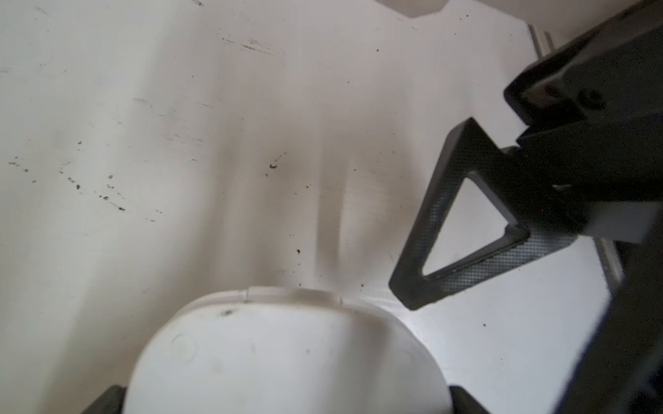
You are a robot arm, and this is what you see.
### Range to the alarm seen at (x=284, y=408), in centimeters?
approximately 7.4 centimeters

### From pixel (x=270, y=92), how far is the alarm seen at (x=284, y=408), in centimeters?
approximately 19.2 centimeters

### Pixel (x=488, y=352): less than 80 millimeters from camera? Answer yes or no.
no

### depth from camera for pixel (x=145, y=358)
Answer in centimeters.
approximately 7.2 centimeters

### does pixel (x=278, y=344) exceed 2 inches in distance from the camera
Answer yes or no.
yes

